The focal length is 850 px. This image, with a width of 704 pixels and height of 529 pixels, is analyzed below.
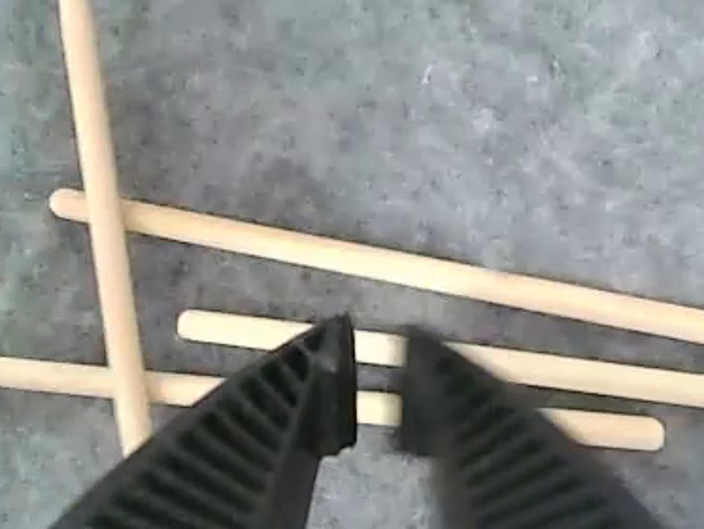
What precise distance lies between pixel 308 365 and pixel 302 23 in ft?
0.228

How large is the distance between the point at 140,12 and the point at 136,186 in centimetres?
3.3

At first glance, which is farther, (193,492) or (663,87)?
(663,87)

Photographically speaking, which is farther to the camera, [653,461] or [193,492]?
[653,461]

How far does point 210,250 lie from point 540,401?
2.60 inches

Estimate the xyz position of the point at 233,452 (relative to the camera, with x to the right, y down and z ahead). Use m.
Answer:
(-0.014, 0.022, 0.103)

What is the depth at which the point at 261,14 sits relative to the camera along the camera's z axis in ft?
0.522

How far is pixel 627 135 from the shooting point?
0.145 metres

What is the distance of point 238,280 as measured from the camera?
0.160m

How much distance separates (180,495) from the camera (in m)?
0.097

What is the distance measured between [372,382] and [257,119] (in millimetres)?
53

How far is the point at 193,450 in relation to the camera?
10.3 centimetres

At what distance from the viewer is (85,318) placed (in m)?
0.166

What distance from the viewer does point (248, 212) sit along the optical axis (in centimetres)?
15.9

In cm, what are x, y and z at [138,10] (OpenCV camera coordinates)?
(-4.1, -4.9, 16.4)

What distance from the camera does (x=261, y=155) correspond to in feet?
0.521

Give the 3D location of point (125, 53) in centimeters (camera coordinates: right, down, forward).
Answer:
(-4.3, -4.0, 16.5)

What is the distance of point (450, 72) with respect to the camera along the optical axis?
15.2 cm

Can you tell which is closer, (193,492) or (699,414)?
(193,492)

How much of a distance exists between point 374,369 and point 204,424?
5.3 cm
